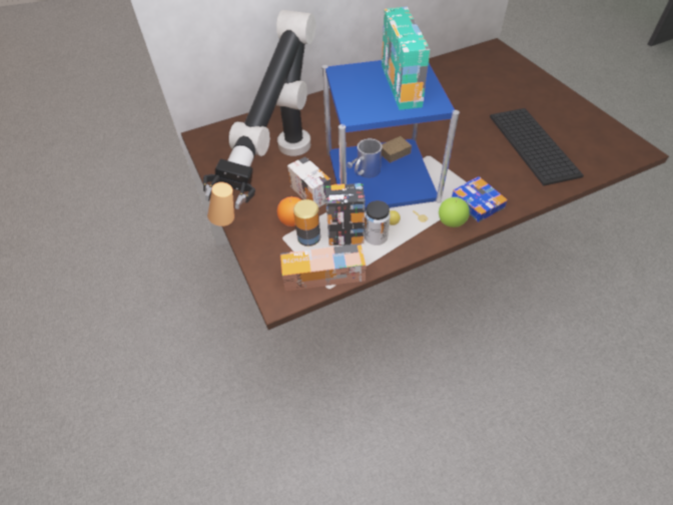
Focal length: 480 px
camera to the box seen at 480,198 distance pls
(A) 2.1 metres
(B) 1.4 metres
Answer:
(B)
How far does the keyboard seen at 536,147 lie from the point of view of this shot?
(A) 1.5 metres
(B) 0.7 metres
(C) 0.3 metres
(D) 3.3 metres
Answer:
(A)
Tell me which of the surface at 239,102 and the cup seen at 221,205 sits nearer to the lens.
(A) the cup seen at 221,205
(B) the surface at 239,102
Answer:
(A)
